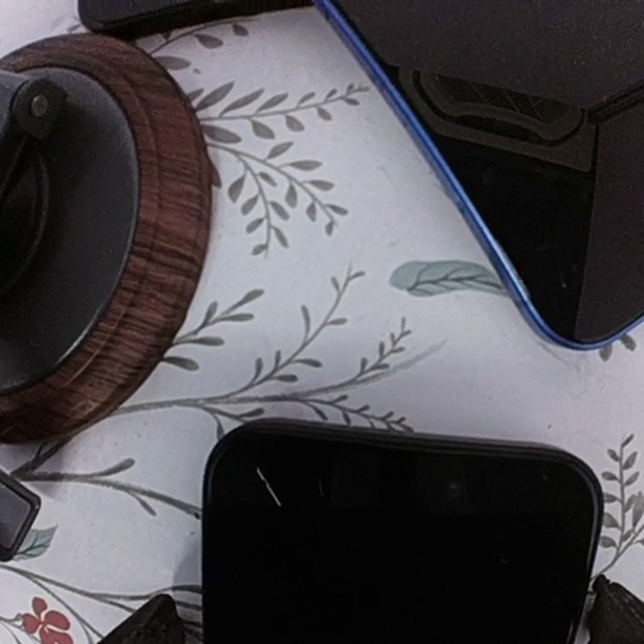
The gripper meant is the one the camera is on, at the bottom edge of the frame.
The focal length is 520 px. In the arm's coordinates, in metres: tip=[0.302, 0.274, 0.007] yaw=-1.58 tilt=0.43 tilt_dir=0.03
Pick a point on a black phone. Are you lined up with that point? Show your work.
Black phone: pixel (399, 582)
Where the gripper would land: (386, 623)
Error right in the picture ≈ 0.003 m
Error up in the picture ≈ 0.012 m
Picture right, in the arm's axes = (cos(yaw), sin(yaw)) = (cos(-1.58), sin(-1.58)) = (-0.009, -1.000)
Picture up, in the arm's axes = (-sin(yaw), cos(yaw)) = (1.000, -0.009)
Move = error right × picture right + error up × picture up = 0.003 × (-0.009, -1.000) + 0.012 × (1.000, -0.009) = (0.012, -0.003) m
Target = tip + move = (0.302, 0.274) + (0.012, -0.003) = (0.314, 0.271) m
Length of the move = √(0.012² + (-0.003)²) = 0.012 m
Lined up (within 0.02 m)? 0.012 < 0.02, so yes
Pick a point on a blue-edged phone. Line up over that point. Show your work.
Blue-edged phone: pixel (591, 150)
Where the gripper would land: (386, 623)
Error right in the picture ≈ 0.039 m
Error up in the picture ≈ 0.089 m
Picture right, in the arm's axes = (cos(yaw), sin(yaw)) = (cos(-1.58), sin(-1.58)) = (-0.009, -1.000)
Picture up, in the arm's axes = (-sin(yaw), cos(yaw)) = (1.000, -0.009)
Move = error right × picture right + error up × picture up = 0.039 × (-0.009, -1.000) + 0.089 × (1.000, -0.009) = (0.089, -0.040) m
Target = tip + move = (0.302, 0.274) + (0.089, -0.040) = (0.391, 0.234) m
Length of the move = √(0.089² + (-0.040)²) = 0.098 m
Lined up before the move (within 0.02 m)? 0.098 ≥ 0.02, so no
